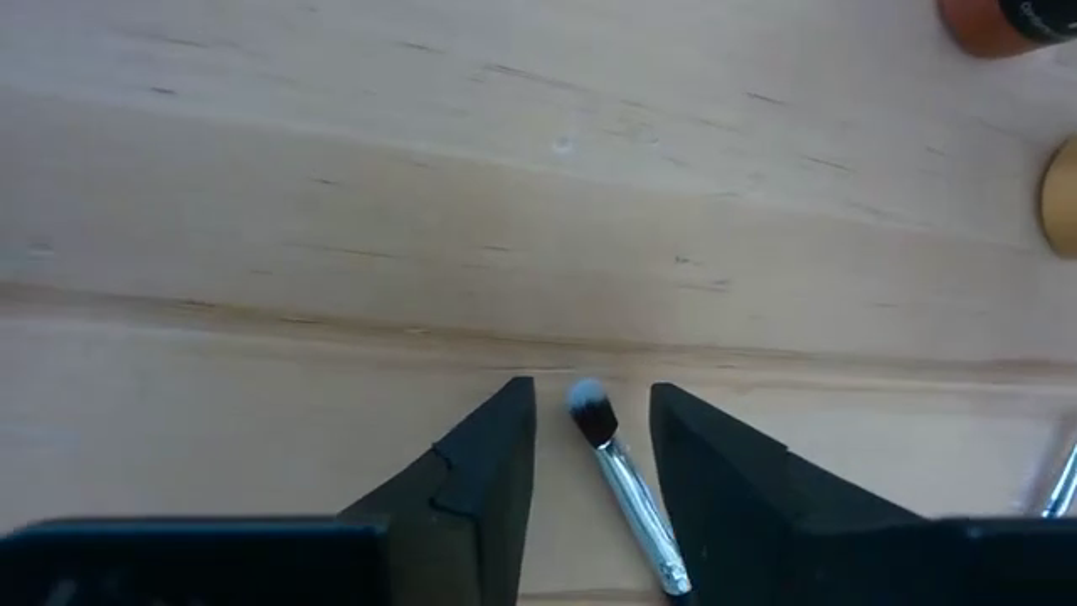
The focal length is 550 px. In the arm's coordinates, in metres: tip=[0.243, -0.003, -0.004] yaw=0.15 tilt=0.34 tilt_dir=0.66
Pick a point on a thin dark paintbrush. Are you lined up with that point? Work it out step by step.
Thin dark paintbrush: at (615, 480)
Going straight down, the gripper lands at: (593, 403)
Offset right in the picture ≈ 0.003 m
Offset up in the picture ≈ -0.015 m
Picture right, in the arm's axes = (cos(yaw), sin(yaw)) = (cos(0.15), sin(0.15)) = (0.989, 0.149)
Picture up, in the arm's axes = (-sin(yaw), cos(yaw)) = (-0.149, 0.989)
Move = offset right × picture right + offset up × picture up = 0.003 × (0.989, 0.149) + (-0.015) × (-0.149, 0.989) = (0.005, -0.014) m
Target = tip + move = (0.243, -0.003) + (0.005, -0.014) = (0.248, -0.017) m
Length of the move = √(0.005² + (-0.014)²) = 0.015 m
Lined up (within 0.02 m)? 0.015 < 0.02, so yes
